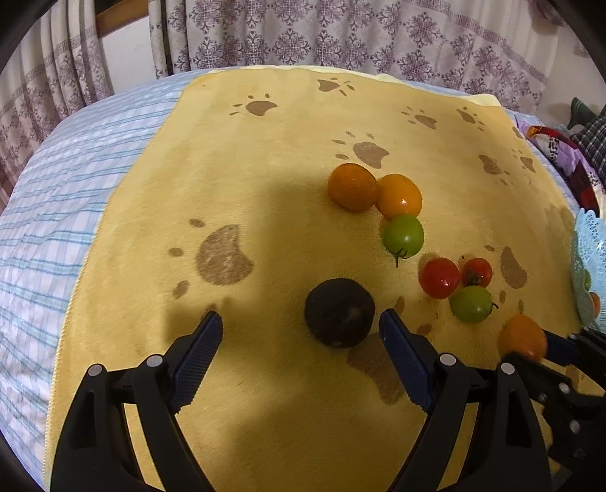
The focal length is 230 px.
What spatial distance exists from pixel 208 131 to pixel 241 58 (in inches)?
21.78

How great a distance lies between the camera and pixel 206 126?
0.229m

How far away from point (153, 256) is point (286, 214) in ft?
0.323

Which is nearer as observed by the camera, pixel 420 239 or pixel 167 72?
pixel 420 239

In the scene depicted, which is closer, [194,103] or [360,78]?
[194,103]

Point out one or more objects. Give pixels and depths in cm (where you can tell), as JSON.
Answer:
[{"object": "blue-and-white checked bedsheet", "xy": [49, 211]}, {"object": "green tomato", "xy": [403, 235], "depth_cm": 14.0}]

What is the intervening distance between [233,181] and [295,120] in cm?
12.3

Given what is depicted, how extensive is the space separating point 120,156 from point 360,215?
0.978 feet

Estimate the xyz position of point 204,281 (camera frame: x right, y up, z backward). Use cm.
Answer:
(-5.9, -1.9, -13.3)

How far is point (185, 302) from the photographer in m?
0.125

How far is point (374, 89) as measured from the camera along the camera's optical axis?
0.982ft

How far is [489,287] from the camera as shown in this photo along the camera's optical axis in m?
0.143

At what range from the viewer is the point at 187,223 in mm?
152

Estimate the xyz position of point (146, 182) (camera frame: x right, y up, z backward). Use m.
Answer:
(-0.144, 0.063, -0.176)

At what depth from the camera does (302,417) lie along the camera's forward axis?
100 millimetres

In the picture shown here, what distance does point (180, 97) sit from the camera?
10.86 inches

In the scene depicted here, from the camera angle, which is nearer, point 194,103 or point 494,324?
point 494,324

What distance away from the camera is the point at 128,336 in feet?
0.360
